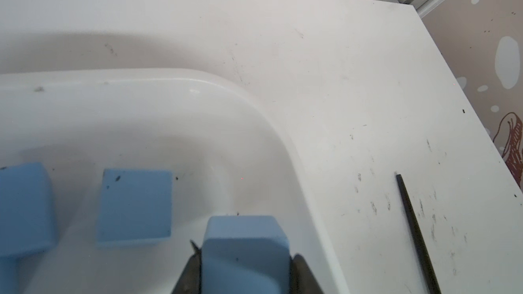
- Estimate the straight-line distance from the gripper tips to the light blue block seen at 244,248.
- Around 0.012 m
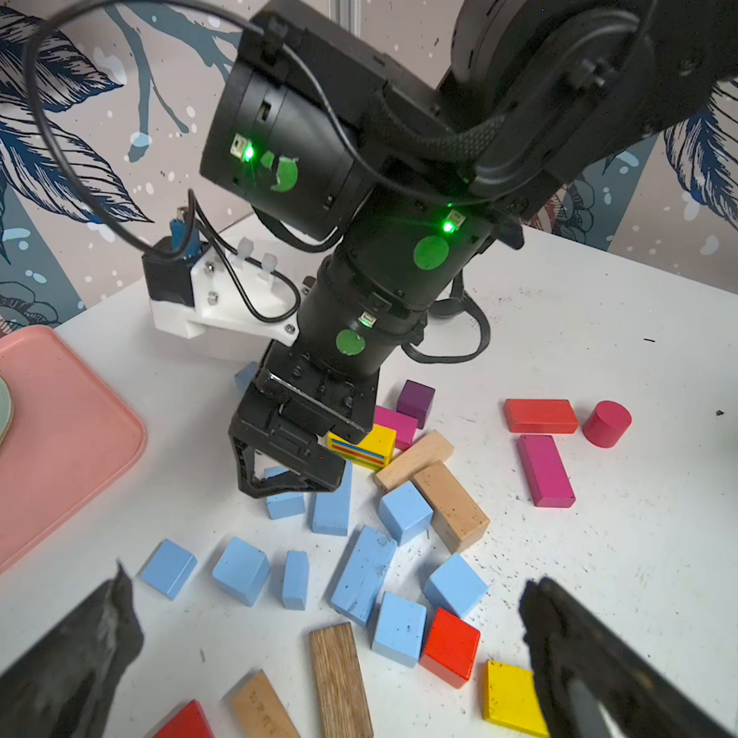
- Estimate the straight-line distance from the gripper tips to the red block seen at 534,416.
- Around 0.363 m
